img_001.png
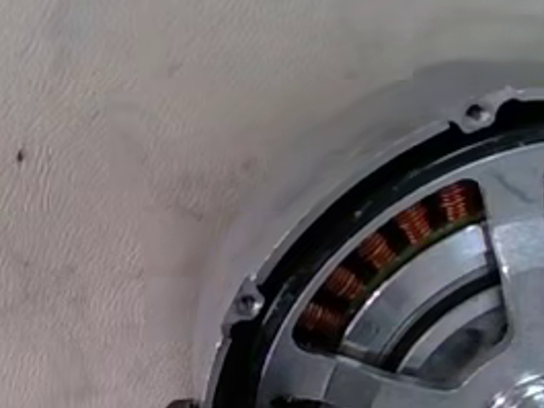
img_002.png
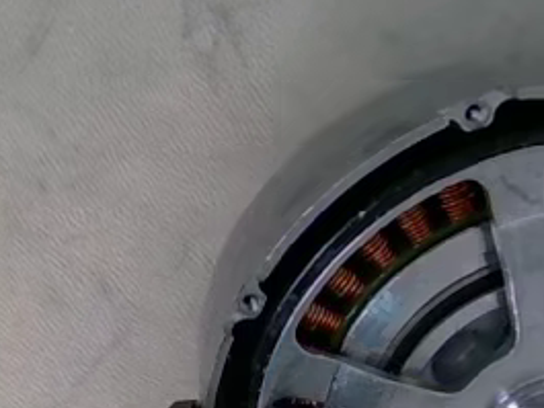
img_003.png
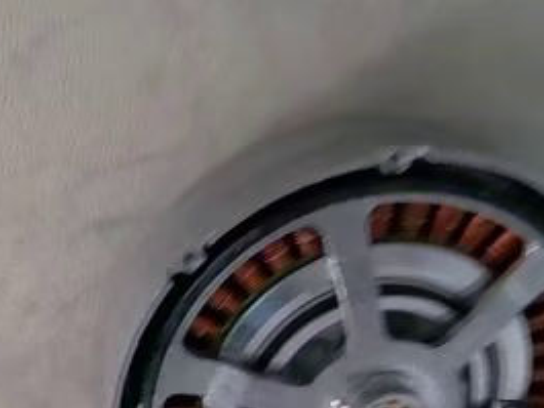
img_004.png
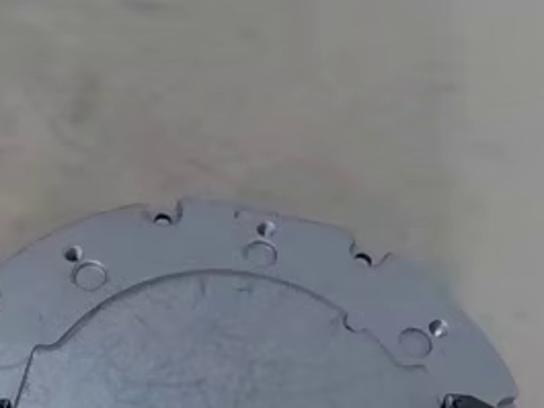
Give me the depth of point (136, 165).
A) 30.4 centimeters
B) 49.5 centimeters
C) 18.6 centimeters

C) 18.6 centimeters

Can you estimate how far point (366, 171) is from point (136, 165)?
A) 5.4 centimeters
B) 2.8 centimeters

A) 5.4 centimeters

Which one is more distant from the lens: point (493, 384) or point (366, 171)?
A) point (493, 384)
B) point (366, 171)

B) point (366, 171)

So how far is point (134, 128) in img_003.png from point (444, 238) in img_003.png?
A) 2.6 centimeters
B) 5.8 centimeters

B) 5.8 centimeters

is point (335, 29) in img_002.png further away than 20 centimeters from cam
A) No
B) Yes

A) No

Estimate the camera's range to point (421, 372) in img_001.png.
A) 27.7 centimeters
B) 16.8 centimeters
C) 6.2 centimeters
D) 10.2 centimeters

D) 10.2 centimeters

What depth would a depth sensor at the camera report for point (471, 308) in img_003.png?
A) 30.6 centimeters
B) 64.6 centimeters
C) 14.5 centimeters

C) 14.5 centimeters

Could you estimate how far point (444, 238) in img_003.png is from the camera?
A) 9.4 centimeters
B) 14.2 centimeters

B) 14.2 centimeters

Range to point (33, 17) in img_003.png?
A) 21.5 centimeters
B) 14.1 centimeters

B) 14.1 centimeters

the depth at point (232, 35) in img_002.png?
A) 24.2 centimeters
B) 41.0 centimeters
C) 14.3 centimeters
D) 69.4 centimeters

C) 14.3 centimeters

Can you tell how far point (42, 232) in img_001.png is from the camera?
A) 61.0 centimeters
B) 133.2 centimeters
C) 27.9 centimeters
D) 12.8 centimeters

D) 12.8 centimeters

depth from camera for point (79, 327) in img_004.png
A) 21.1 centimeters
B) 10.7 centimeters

B) 10.7 centimeters

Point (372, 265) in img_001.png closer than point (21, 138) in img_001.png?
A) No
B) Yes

B) Yes

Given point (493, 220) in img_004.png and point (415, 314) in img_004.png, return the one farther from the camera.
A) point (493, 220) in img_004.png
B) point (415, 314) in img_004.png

A) point (493, 220) in img_004.png

